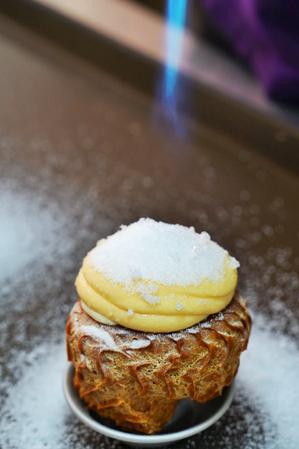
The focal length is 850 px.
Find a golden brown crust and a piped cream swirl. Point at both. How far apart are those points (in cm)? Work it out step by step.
Golden brown crust: pixel (154, 364), depth ≈ 33.3 cm
Piped cream swirl: pixel (144, 280), depth ≈ 33.7 cm
Gap in the image plane ≈ 3.3 cm
Depth gap = 33.7 − 33.3 = 0.4 cm
Total distance = √(gap in the image plane² + depth gap²) = √(3.3² + 0.4²) = 3.3 cm
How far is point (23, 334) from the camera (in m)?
0.428
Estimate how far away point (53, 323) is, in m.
0.436
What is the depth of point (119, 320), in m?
0.337
